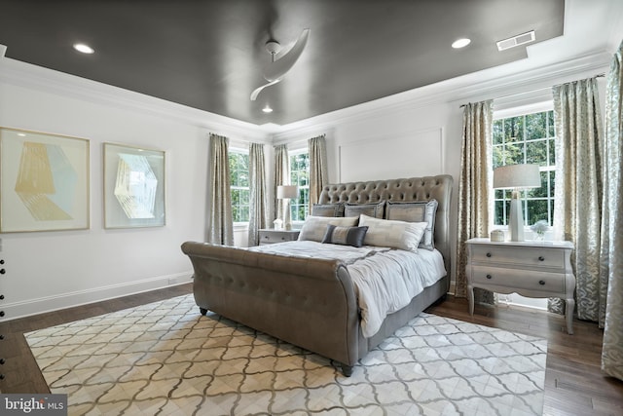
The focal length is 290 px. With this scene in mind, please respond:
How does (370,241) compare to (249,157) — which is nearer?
(370,241)

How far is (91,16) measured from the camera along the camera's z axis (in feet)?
7.41

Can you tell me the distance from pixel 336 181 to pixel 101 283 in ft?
12.3

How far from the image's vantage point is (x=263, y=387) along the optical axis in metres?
1.91

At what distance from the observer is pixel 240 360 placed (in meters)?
2.25

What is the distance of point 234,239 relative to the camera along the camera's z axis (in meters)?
5.45

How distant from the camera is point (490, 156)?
3.55m

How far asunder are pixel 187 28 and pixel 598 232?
426 centimetres

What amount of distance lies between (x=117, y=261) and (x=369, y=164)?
155 inches

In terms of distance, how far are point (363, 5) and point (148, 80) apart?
105 inches

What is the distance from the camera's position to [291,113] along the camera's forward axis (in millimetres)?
4789

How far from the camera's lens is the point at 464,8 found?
2244 millimetres

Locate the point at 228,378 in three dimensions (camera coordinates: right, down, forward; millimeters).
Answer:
(-578, 1182, 2018)

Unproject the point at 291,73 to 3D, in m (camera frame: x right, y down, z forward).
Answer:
(-0.23, -1.54, 3.33)

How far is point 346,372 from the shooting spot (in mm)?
2002

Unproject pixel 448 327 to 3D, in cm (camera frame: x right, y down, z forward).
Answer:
(132, 115, 280)

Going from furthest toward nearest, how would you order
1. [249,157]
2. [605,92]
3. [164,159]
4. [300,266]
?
[249,157] > [164,159] > [605,92] > [300,266]

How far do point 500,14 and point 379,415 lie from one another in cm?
302

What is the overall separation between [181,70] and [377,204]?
9.55 feet

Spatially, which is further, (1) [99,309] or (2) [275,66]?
(1) [99,309]

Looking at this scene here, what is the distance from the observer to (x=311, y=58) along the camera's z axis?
2.99m

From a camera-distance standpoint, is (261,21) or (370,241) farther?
(370,241)

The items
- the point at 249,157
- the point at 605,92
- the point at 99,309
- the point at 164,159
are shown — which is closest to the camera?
the point at 605,92
